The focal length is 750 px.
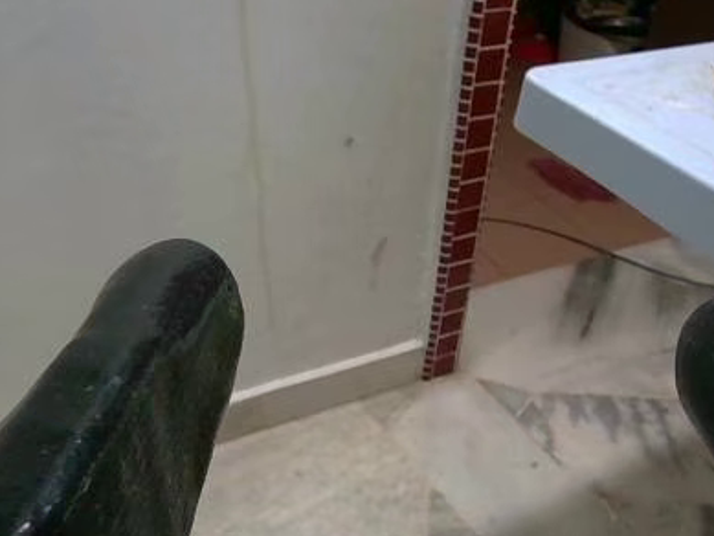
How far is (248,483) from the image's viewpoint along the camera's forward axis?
3.597ft

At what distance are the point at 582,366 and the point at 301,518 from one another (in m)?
0.580

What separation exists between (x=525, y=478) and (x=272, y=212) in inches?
21.71

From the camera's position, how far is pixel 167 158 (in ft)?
2.933

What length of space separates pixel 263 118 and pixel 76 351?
2.847 ft

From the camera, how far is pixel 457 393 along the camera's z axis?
1256mm

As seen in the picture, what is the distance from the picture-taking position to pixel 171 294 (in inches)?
3.39

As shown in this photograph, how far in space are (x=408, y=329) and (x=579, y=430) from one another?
0.325 meters

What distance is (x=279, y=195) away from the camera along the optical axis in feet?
3.223

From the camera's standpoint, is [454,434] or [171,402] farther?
[454,434]

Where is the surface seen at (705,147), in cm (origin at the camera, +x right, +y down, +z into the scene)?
(21.9, -7.6, 45.0)

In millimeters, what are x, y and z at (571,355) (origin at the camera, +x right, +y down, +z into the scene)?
(395, 158, 1343)

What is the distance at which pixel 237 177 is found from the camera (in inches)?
37.12

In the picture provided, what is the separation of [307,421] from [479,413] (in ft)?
0.922

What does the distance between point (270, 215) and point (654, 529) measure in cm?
70.4

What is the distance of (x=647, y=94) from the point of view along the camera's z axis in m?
0.515

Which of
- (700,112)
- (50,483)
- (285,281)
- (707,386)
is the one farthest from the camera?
(285,281)

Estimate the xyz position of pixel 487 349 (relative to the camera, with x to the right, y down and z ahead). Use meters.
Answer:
(0.239, 0.147, 1.348)

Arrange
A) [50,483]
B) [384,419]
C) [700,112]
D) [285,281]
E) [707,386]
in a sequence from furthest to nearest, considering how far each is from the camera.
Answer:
[384,419], [285,281], [700,112], [707,386], [50,483]

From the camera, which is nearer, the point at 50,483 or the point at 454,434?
the point at 50,483

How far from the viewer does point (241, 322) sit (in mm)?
105

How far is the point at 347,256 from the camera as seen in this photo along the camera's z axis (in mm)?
1085

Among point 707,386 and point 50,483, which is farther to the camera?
point 707,386
